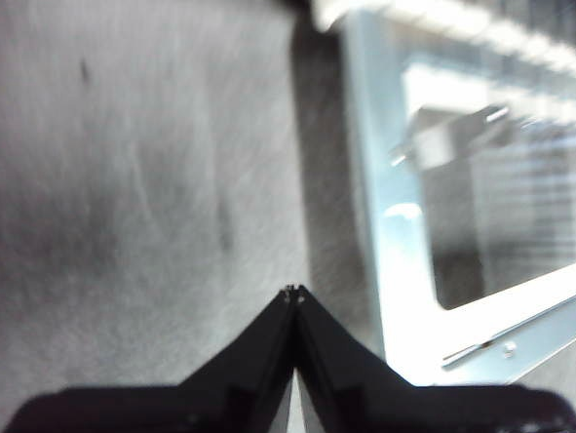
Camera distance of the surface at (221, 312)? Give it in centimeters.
Roughly 17.2 centimeters.
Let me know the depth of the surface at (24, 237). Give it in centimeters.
Close to 13.5 centimeters.
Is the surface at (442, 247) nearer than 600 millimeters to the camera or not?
Yes
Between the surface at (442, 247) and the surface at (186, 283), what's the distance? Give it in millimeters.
Around 161 millimeters, point to point.
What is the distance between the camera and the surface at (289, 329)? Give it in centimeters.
The surface at (289, 329) sits about 10.6 centimeters away.
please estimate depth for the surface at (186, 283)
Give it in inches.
6.5 inches or so.
